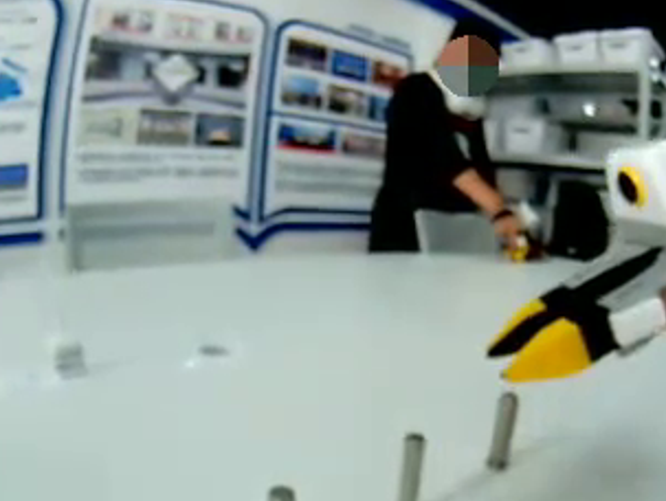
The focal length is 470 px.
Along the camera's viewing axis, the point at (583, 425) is 35 cm out.
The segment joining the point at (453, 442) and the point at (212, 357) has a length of 28 cm.
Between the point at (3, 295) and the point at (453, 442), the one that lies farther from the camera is the point at (3, 295).
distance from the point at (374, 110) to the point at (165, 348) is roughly 246 cm
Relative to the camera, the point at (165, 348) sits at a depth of 50 cm.
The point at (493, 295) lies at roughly 90 cm from the camera.
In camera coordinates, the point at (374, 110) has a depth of 273 cm.
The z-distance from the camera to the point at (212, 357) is 49 cm.
